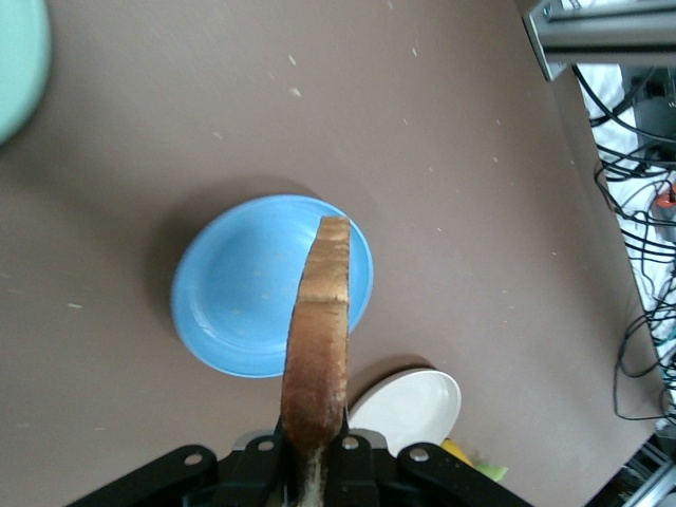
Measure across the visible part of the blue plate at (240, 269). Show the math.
True size ≈ 17.7 cm
Edges: (212, 366), (278, 196)
Apparent size = √((278 - 212)² + (366 - 196)²) = 182 px
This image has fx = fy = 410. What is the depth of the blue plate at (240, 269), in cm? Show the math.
Depth = focal length × true size / apparent size = 410 × 17.7 / 182 = 39.9 cm
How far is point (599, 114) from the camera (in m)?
0.513
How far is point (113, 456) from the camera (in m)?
0.426
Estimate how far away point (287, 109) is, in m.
0.354
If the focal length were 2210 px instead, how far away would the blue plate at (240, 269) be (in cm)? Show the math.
Depth = focal length × true size / apparent size = 2210 × 17.7 / 182 = 214.9 cm
